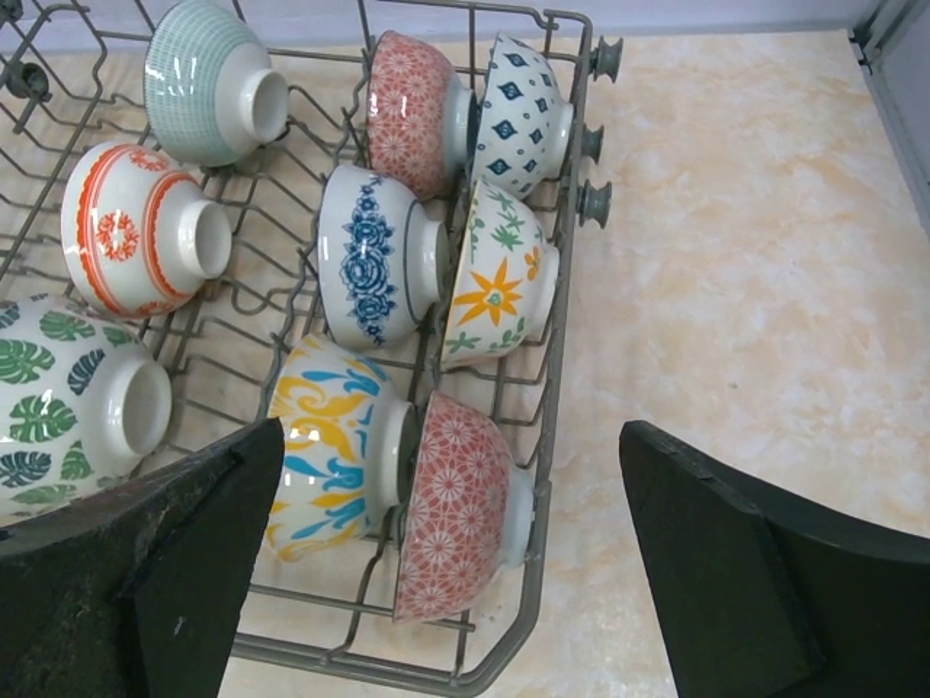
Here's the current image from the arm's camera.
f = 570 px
- Tell me the actual length of the pink bowl at pixel (467, 524).
- 9 centimetres
- I need the actual distance from the pink bowl at pixel (467, 524) to the white bowl at pixel (382, 253), not the on-screen one.
- 15 centimetres
- Compare the depth of the dish rack and the white bowl at pixel (382, 253); which is closer to the camera?
- The white bowl
